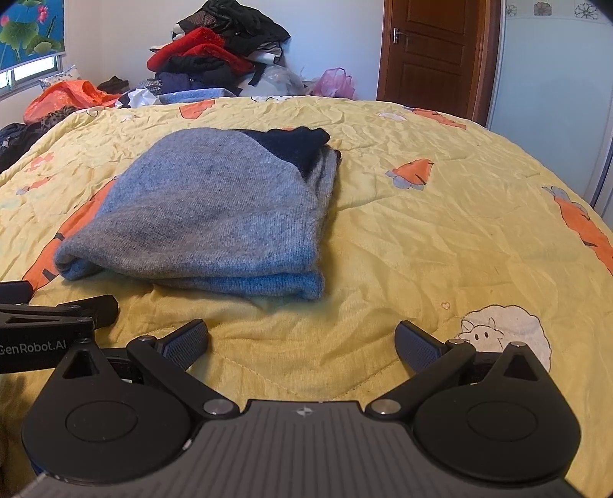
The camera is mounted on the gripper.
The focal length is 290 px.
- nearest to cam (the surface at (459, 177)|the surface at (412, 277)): The surface at (412, 277).
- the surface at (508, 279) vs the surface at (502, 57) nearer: The surface at (508, 279).
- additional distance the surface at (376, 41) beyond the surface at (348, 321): 161.1 cm.
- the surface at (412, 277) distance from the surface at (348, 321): 5.7 cm.
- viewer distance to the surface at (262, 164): 24.2 cm.
